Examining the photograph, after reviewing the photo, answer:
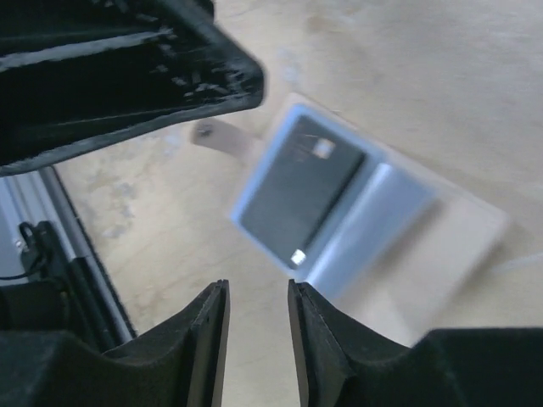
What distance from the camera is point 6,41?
0.082 metres

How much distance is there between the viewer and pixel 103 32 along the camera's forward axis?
0.292ft

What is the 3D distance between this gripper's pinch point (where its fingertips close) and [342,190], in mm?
104

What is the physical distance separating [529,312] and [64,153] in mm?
210

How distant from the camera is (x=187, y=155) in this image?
0.311 metres

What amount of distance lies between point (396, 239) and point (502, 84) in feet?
0.322

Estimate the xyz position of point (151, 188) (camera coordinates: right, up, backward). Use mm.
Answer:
(-110, 13, -334)

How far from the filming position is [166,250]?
12.53 inches

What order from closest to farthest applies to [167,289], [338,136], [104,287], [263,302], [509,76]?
[509,76] → [338,136] → [263,302] → [167,289] → [104,287]

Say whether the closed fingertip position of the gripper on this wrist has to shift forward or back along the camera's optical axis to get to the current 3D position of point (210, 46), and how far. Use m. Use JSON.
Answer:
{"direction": "back", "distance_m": 0.045}

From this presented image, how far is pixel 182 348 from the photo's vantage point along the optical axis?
7.7 cm

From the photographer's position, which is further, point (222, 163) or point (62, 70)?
point (222, 163)

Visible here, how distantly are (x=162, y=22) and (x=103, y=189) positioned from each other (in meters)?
0.316

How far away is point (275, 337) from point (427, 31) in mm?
215

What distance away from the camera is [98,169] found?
37.9 cm

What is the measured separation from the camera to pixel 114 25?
3.51 inches

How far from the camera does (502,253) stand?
0.616 ft

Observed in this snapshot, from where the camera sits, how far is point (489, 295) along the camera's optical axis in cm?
18.9

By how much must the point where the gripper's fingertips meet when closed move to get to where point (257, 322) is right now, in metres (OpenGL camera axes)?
(-0.005, -0.048, -0.119)

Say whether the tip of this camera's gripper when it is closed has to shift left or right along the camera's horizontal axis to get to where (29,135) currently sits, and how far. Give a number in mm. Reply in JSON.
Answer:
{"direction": "left", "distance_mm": 56}

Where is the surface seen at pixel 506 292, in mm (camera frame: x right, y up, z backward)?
(118, -45, -186)

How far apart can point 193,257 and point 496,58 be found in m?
0.243

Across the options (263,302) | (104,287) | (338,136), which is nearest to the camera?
(338,136)

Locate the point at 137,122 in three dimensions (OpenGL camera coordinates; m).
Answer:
(-0.037, 0.022, -0.100)

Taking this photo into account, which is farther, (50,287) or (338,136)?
(50,287)

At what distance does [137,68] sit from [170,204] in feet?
0.760

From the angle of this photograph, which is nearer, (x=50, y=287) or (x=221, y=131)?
(x=221, y=131)
